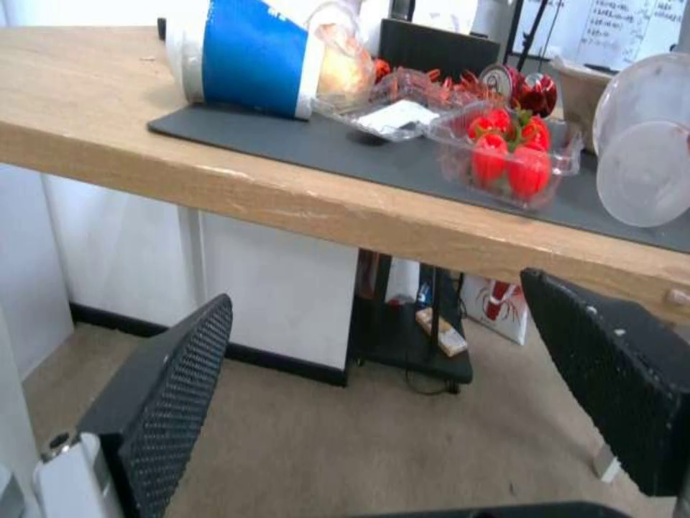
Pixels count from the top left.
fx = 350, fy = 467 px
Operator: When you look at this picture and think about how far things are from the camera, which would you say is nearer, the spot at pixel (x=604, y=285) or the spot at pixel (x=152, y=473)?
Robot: The spot at pixel (x=152, y=473)
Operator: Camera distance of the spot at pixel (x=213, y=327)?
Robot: Around 10.4 cm
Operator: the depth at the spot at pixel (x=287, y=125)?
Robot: Around 28.6 cm
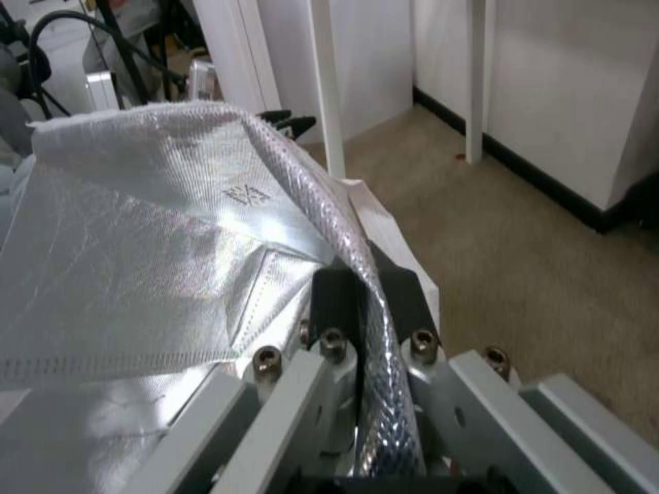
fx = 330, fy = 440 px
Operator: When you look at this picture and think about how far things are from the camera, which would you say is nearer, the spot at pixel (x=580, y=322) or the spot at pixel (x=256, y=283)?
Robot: The spot at pixel (x=256, y=283)
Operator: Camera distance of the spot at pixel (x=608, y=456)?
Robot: Around 6.3 cm
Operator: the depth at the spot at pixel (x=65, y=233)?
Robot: Around 17.4 cm
